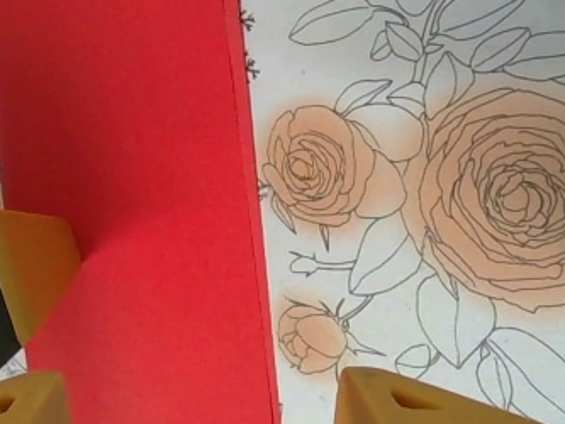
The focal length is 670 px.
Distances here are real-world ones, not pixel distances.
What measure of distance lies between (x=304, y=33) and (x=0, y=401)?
0.308ft

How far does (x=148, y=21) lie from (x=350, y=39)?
60 millimetres

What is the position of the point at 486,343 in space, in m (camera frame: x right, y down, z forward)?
(0.037, 0.024, 0.131)

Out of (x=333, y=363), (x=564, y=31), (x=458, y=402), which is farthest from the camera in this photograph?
(x=333, y=363)

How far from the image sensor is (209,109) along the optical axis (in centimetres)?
16.1

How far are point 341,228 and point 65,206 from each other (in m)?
0.100

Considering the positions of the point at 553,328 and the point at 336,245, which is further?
the point at 336,245

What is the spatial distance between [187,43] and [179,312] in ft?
0.236

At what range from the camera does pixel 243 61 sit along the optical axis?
0.152m

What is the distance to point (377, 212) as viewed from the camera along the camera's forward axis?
0.455 feet

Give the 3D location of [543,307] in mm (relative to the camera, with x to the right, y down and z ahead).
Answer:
(44, 16, 123)

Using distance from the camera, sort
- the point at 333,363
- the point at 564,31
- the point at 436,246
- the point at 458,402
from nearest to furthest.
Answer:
1. the point at 458,402
2. the point at 564,31
3. the point at 436,246
4. the point at 333,363

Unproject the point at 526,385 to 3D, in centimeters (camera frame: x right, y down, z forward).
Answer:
(4.3, 3.1, 12.8)

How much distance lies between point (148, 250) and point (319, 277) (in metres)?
0.056

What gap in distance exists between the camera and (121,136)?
18.3 centimetres

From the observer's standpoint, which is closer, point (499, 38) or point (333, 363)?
point (499, 38)

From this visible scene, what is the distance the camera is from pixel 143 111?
0.573ft

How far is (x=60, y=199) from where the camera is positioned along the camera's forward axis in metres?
0.205

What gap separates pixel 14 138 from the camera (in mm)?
216

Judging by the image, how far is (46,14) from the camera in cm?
19.4

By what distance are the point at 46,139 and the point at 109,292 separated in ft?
0.173

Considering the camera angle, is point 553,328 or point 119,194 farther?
point 119,194

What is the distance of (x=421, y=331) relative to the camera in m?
0.138
